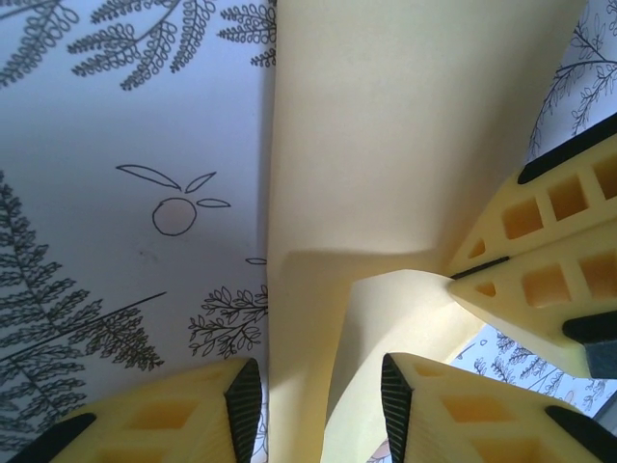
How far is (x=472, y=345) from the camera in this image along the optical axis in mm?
142

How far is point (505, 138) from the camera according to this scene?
12.3cm

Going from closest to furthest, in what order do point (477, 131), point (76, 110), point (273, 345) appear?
point (76, 110) → point (273, 345) → point (477, 131)

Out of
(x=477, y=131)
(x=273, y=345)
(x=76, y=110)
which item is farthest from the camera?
(x=477, y=131)

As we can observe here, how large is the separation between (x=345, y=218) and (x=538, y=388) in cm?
15.2

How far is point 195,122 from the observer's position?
0.074 metres

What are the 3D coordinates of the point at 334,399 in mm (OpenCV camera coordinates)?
(6, 47, 104)

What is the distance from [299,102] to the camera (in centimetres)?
8.3

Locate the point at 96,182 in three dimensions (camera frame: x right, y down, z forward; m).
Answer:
(-0.039, -0.009, 0.068)

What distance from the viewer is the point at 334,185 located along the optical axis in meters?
0.092

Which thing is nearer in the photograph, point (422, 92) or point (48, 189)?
point (48, 189)

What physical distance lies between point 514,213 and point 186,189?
0.088 m

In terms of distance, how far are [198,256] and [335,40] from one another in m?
0.056

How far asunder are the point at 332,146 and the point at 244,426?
0.066 m

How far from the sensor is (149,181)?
0.072m

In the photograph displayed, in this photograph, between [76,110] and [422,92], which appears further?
[422,92]

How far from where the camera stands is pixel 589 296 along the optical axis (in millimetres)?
81

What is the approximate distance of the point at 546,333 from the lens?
0.279 ft

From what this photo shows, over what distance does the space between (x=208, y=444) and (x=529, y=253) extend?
85 millimetres

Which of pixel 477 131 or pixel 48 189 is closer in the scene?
pixel 48 189

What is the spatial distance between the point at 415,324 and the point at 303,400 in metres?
0.040

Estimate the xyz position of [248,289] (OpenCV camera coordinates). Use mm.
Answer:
(-15, 13, 88)

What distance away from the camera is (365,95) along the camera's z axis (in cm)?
9.1
